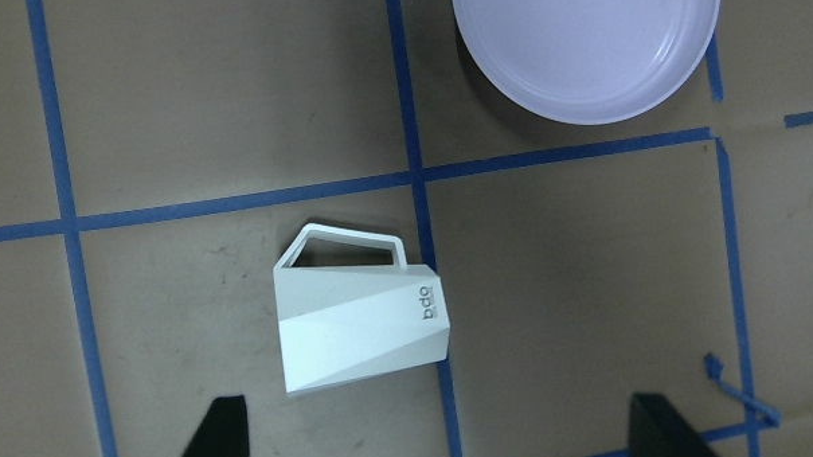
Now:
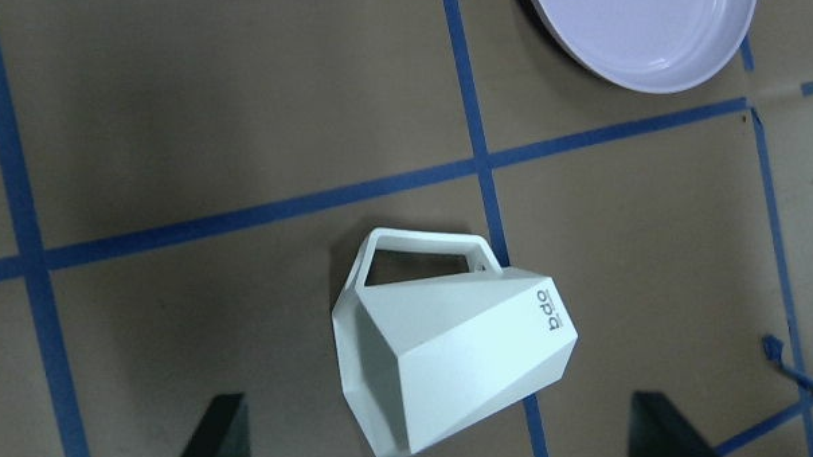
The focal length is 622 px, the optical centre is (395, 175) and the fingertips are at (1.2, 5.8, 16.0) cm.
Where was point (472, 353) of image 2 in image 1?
[347, 327]
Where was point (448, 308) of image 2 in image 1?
[336, 291]
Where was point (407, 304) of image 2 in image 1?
[306, 284]
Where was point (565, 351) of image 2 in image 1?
[437, 337]
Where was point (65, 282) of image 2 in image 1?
[90, 241]
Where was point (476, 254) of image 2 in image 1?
[394, 251]
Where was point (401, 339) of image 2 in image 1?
[287, 309]
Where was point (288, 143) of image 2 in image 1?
[250, 152]
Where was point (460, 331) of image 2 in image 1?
[339, 309]
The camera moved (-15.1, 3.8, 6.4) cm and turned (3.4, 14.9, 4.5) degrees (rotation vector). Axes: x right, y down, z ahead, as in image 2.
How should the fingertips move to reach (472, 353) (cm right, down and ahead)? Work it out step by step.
Same point in image 1: (347, 327)
Lens distortion: small
Corrected for the turn = (347, 327) rotated by (-3.4, -14.9, -4.5) degrees = (190, 387)
Shift in x = 190 - 472 = -282 px
Pixels from centre = 190 - 395 = -205 px
Depth = (focal length * move right - pixels from centre * move ahead) / shift = (622 * (-15.1) - (-205) * 6.4) / (-282) = (-9392.2 - (-1312)) / (-282) = -8080.2 / (-282) = 28.7 cm
Right of the camera = (x - centre x) * depth / focal length = (472 - 395) * 28.7 / 622 = 3.6 cm
Down from the camera = (y - centre y) * depth / focal length = (353 - 175) * 28.7 / 622 = 8.2 cm
From the fingertips = (right, down, depth) - fingertips = (3.6, 8.2, 28.7) - (1.2, 5.8, 16.0) = (2.4, 2.4, 12.7) cm
If I closed now, would that point be between the fingertips? no
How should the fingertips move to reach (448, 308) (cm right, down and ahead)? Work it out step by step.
Same point in image 1: (336, 291)
Lens distortion: small
Corrected for the turn = (336, 291) rotated by (-3.4, -14.9, -4.5) degrees = (175, 349)
Shift in x = 175 - 448 = -273 px
Pixels from centre = 175 - 395 = -220 px
Depth = (focal length * move right - pixels from centre * move ahead) / shift = (622 * (-15.1) - (-220) * 6.4) / (-273) = (-9392.2 - (-1408)) / (-273) = -7984.2 / (-273) = 29.2 cm
Right of the camera = (x - centre x) * depth / focal length = (448 - 395) * 29.2 / 622 = 2.5 cm
Down from the camera = (y - centre y) * depth / focal length = (308 - 175) * 29.2 / 622 = 6.2 cm
From the fingertips = (right, down, depth) - fingertips = (2.5, 6.2, 29.2) - (1.2, 5.8, 16.0) = (1.3, 0.4, 13.2) cm
If I closed now, would that point be between the fingertips? no
